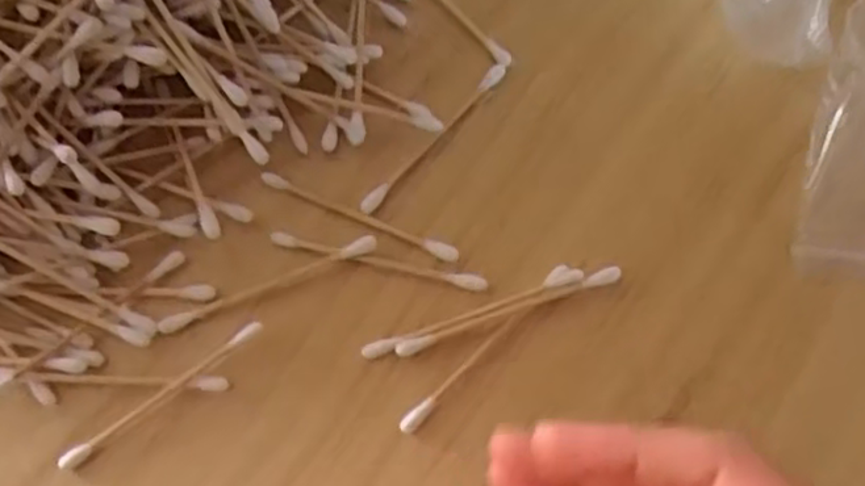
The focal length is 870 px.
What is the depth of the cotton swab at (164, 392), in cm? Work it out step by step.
Opposite edges: (58, 468), (262, 325)
Real size ≈ 7.5 cm
Size in the image = sqrt((262 - 58)^2 + (468 - 325)^2) = 249 px
Depth = focal length * real size / size in the image = 870 * 7.5 / 249 = 26.2 cm
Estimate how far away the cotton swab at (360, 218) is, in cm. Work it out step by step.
Opposite edges: (261, 178), (458, 257)
Real size ≈ 6.9 cm
Size in the image = sqrt((458 - 261)^2 + (257 - 178)^2) = 212 px
Depth = focal length * real size / size in the image = 870 * 6.9 / 212 = 28.3 cm
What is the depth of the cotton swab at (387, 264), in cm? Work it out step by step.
Opposite edges: (270, 238), (488, 286)
Real size ≈ 7.1 cm
Size in the image = sqrt((488 - 270)^2 + (286 - 238)^2) = 223 px
Depth = focal length * real size / size in the image = 870 * 7.1 / 223 = 27.7 cm
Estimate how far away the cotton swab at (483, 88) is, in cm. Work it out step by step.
Opposite edges: (505, 65), (362, 212)
Real size ≈ 6.8 cm
Size in the image = sqrt((505 - 362)^2 + (212 - 65)^2) = 205 px
Depth = focal length * real size / size in the image = 870 * 6.8 / 205 = 28.9 cm
